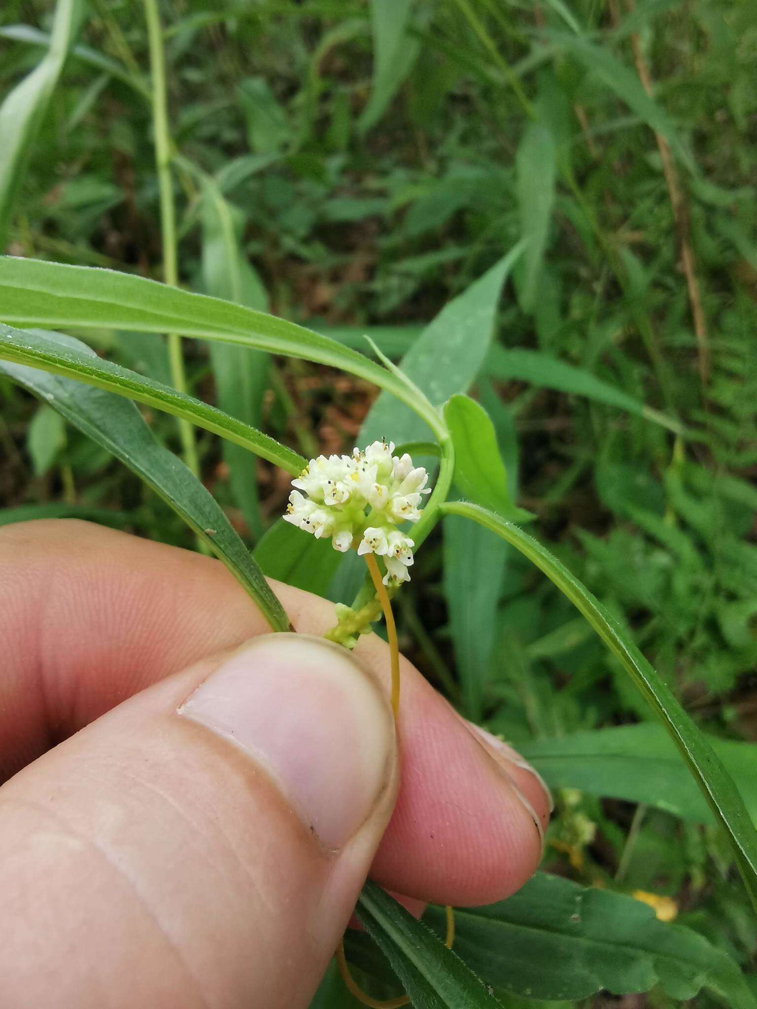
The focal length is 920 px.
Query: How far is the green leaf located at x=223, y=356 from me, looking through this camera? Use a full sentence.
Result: The green leaf located at x=223, y=356 appears at a camera distance of 16.2 centimetres.
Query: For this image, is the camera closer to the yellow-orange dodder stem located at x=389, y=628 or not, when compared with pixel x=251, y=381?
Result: Yes.
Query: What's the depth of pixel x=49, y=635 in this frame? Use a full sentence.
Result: The estimated depth of pixel x=49, y=635 from the camera is 12.1 centimetres.
